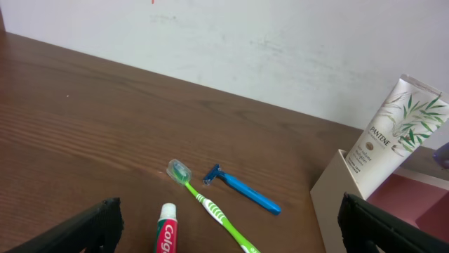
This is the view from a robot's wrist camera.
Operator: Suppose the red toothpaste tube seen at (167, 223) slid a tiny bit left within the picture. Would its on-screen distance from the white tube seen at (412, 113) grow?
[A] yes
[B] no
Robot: A
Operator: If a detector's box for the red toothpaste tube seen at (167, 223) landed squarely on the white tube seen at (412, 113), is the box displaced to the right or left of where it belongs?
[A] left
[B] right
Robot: B
